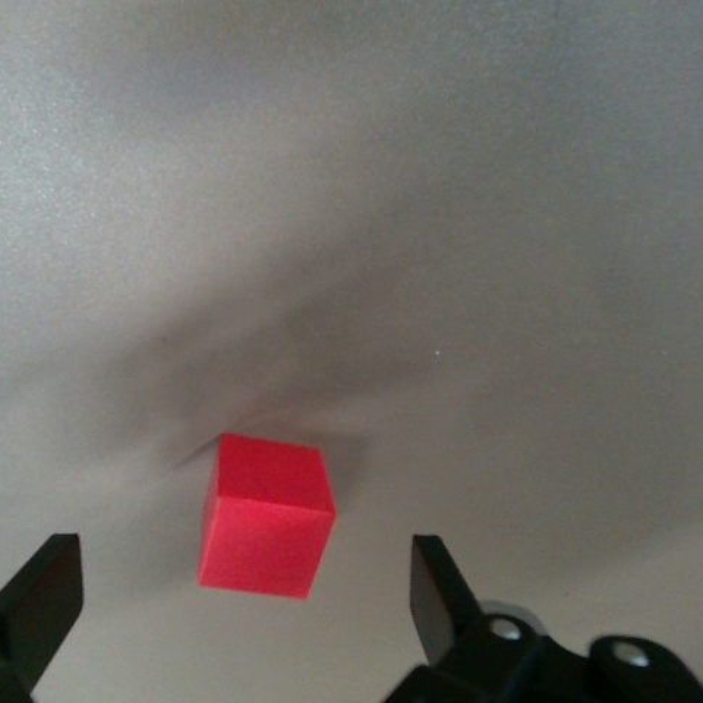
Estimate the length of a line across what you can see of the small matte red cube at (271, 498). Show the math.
True span ~ 4.6 cm
Edges: (256, 591), (281, 444)
Span in the image = sqrt((281 - 256)**2 + (591 - 444)**2) = 149 px
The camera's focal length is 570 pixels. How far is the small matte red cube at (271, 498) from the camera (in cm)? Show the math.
Distance from the camera = focal length * true span / span in the image = 570 * 4.6 / 149 = 17.6 cm
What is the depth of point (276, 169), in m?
0.157
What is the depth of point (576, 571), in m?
0.223
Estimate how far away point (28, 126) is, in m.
0.149
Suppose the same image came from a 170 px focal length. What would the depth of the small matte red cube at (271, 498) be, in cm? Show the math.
Distance from the camera = focal length * true span / span in the image = 170 * 4.6 / 149 = 5.2 cm
